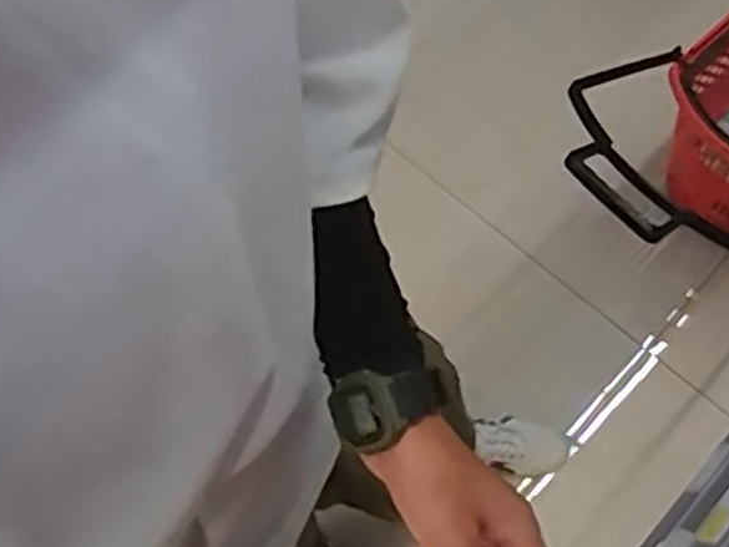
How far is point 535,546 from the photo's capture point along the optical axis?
468 millimetres

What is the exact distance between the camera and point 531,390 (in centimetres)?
155.0

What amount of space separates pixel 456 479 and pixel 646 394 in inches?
43.33

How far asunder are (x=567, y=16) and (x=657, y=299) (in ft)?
2.131

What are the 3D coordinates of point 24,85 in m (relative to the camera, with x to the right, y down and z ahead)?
(-0.088, -0.049, 0.233)

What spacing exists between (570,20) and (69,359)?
1.743m

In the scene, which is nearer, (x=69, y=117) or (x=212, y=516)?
(x=69, y=117)

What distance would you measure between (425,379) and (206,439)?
0.134 m

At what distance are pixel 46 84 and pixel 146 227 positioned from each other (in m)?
0.065

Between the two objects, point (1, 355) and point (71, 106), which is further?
point (1, 355)

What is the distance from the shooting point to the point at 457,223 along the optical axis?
1.649m

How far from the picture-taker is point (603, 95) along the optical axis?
4.393 ft

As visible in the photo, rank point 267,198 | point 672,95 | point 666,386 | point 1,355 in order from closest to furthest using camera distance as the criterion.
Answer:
point 1,355
point 267,198
point 672,95
point 666,386

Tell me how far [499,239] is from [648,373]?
37.1cm

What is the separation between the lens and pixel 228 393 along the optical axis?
365 millimetres

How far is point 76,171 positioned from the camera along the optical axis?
0.257m

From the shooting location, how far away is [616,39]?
1.831 metres

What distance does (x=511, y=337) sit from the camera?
158.7cm

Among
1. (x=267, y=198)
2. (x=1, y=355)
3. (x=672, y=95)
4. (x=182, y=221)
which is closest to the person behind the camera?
(x=1, y=355)

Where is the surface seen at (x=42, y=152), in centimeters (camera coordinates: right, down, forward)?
(-8.7, -3.3, 24.6)

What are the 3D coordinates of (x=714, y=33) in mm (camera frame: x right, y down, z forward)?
(666, -458, 1575)

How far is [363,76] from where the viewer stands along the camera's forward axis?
0.474 meters
